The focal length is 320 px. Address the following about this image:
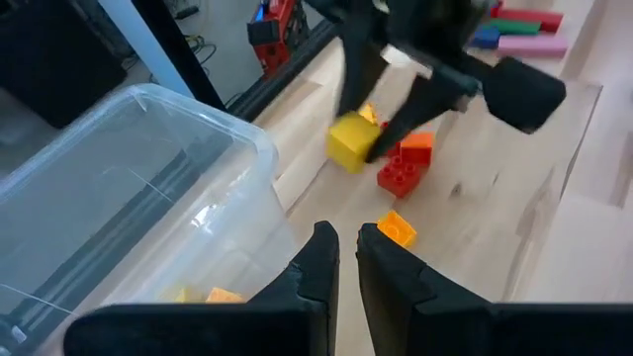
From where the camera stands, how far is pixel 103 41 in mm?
2139

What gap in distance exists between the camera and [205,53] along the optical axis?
2257mm

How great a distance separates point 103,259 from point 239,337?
371 mm

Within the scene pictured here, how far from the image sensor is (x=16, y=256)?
25.8 cm

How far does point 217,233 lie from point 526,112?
179 millimetres

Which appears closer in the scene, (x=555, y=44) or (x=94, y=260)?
(x=94, y=260)

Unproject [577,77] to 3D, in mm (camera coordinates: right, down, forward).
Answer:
(300, -120, 369)

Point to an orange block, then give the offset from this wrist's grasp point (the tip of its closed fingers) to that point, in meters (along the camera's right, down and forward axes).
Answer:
[417, 145], offset (0.089, -0.055, 0.213)

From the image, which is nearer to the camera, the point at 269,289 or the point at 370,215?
the point at 269,289

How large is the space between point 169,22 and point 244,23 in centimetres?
149.7

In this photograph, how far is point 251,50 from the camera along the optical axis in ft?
7.007

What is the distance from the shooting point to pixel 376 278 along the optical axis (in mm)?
78

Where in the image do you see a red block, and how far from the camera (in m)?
(402,173), 0.325 m

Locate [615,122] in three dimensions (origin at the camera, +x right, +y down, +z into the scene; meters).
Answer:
(0.303, -0.060, 0.325)

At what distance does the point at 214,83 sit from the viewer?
202.0cm

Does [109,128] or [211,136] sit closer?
[211,136]

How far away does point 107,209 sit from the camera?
302mm

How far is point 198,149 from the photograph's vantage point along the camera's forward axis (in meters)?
0.293

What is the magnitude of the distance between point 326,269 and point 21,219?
297mm
